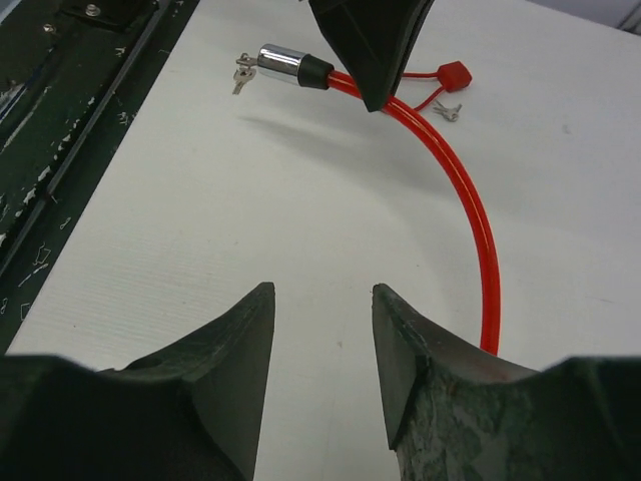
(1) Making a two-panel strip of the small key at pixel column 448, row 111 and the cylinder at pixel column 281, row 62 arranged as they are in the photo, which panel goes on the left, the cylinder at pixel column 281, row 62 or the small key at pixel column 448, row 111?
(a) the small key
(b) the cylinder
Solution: b
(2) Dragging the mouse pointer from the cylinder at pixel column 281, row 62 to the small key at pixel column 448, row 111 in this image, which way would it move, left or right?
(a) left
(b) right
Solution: b
